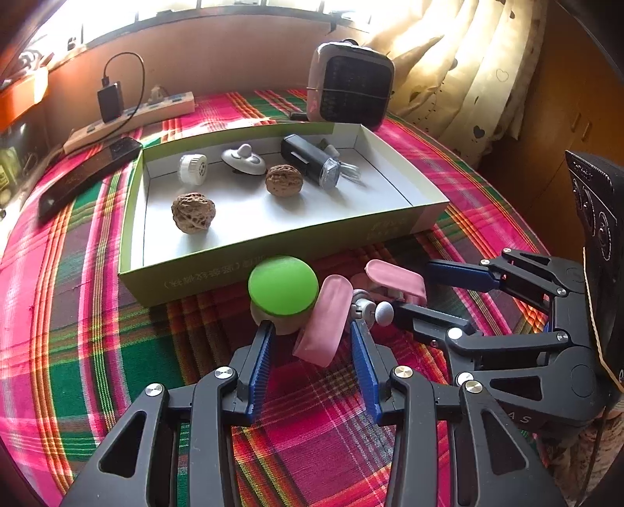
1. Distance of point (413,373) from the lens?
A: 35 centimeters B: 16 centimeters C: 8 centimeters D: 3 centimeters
C: 8 centimeters
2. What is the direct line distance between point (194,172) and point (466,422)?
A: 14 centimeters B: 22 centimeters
B: 22 centimeters
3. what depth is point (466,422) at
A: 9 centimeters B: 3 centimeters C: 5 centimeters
C: 5 centimeters
